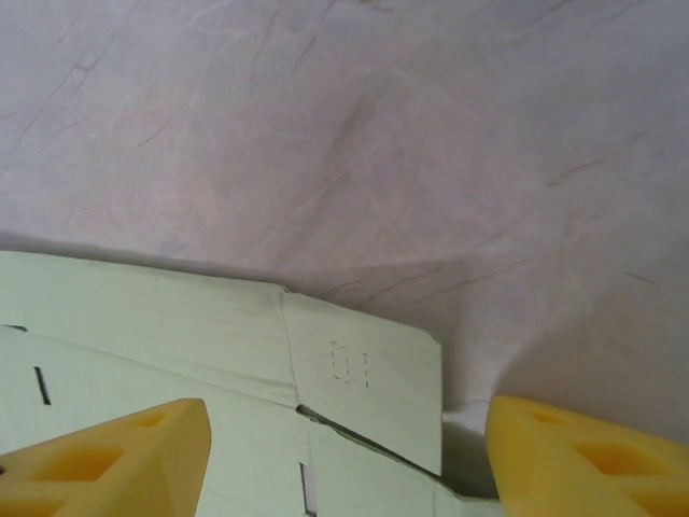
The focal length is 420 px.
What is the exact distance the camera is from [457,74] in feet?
0.258

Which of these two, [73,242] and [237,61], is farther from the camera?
[73,242]

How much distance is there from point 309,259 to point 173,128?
0.053 metres

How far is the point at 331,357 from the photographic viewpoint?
10.6 cm

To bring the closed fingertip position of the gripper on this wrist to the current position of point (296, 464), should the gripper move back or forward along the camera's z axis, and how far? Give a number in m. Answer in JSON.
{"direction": "forward", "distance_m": 0.033}

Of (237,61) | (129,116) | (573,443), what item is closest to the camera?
(573,443)

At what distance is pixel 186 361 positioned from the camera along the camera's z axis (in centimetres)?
13.8

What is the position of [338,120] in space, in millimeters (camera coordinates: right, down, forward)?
(0, -30, 92)

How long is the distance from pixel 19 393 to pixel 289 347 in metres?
0.183

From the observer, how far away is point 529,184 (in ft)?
0.254

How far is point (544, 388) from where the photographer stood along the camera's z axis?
3.39 inches

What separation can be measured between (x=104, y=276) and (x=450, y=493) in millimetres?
129

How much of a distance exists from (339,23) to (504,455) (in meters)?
0.094

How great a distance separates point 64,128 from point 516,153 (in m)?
0.140

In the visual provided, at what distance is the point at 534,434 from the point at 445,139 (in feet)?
0.183

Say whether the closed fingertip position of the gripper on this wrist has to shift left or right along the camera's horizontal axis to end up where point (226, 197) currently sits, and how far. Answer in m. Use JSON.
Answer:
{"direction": "left", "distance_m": 0.032}

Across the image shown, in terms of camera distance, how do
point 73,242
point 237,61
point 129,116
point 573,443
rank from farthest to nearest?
point 73,242 → point 129,116 → point 237,61 → point 573,443

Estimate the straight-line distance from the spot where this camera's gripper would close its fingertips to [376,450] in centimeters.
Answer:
2.2

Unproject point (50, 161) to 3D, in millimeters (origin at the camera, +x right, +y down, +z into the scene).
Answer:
(-102, -35, 147)

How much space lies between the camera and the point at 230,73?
102mm

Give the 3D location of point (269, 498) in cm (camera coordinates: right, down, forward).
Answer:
(-2.3, 7.8, 13.7)

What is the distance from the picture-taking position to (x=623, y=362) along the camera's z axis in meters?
0.078

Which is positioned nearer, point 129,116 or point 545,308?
point 545,308

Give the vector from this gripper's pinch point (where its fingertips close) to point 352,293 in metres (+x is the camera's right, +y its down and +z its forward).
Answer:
(0.002, -0.027, 0.009)

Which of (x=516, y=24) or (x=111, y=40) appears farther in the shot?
(x=111, y=40)

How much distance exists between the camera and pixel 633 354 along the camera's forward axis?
7.7 centimetres

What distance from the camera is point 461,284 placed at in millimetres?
89
